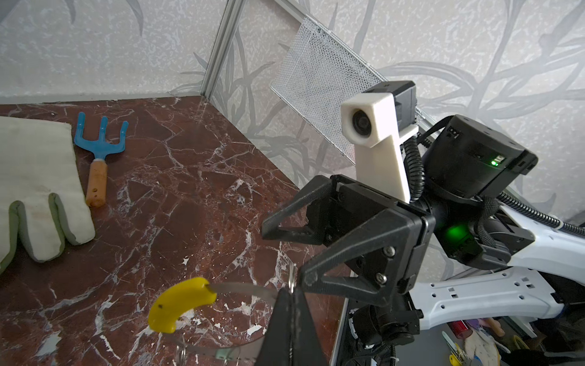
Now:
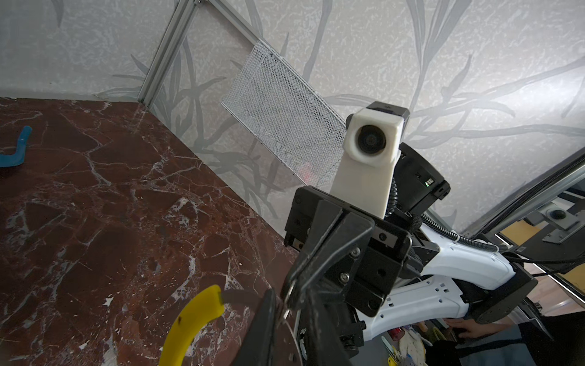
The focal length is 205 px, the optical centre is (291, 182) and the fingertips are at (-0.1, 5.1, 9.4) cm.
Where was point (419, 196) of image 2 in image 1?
[487, 178]
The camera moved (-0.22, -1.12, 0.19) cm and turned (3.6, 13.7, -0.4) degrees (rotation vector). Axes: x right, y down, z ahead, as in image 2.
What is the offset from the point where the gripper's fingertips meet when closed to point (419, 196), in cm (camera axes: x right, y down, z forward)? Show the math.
Same point in image 1: (487, 178)
Lens distortion: small, but non-square pixels can throw off triangulation
Depth ≈ 21.7 cm
Right of the camera = (x − centre x) × depth / focal length = (419 − 291) × 21.7 / 205 = 13.5 cm
Down from the camera = (y − centre y) × depth / focal length = (196 − 182) × 21.7 / 205 = 1.5 cm
From the fingertips = (right, down, depth) − fingertips = (13.5, 1.5, 21.7) − (-0.1, 5.1, 9.4) = (13.6, -3.6, 12.3) cm
If I closed now, would that point be between the fingertips? no
